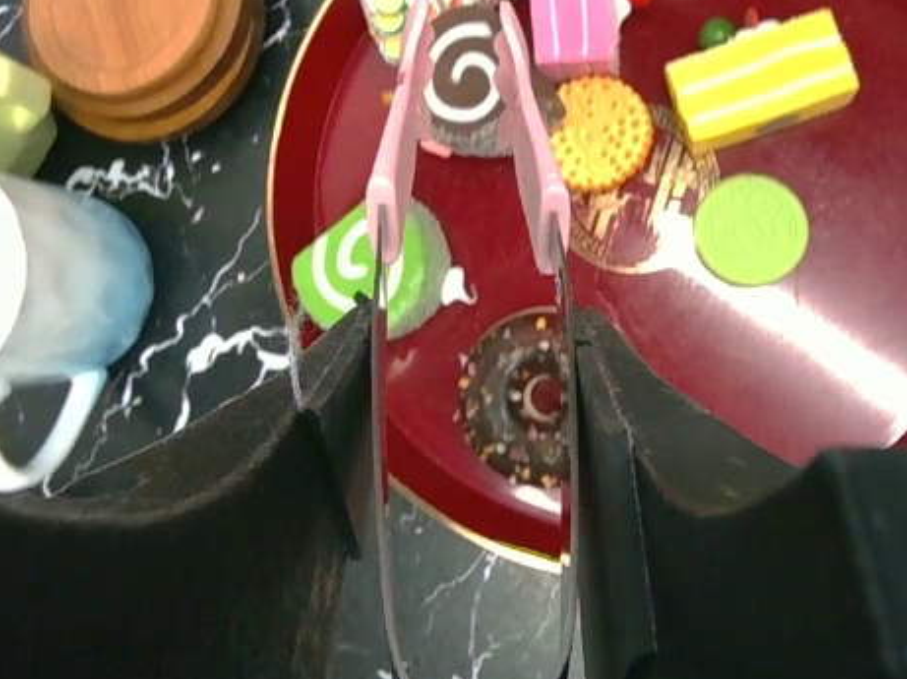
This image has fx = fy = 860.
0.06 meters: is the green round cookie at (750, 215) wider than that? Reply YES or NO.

NO

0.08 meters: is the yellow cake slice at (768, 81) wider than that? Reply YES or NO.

NO

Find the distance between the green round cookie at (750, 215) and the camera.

Roughly 33.3 centimeters from the viewpoint.

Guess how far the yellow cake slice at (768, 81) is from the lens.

It's roughly 31.8 centimeters from the lens.

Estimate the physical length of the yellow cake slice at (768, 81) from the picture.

around 6.7 centimeters

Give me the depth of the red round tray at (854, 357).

32.7 centimeters or so.

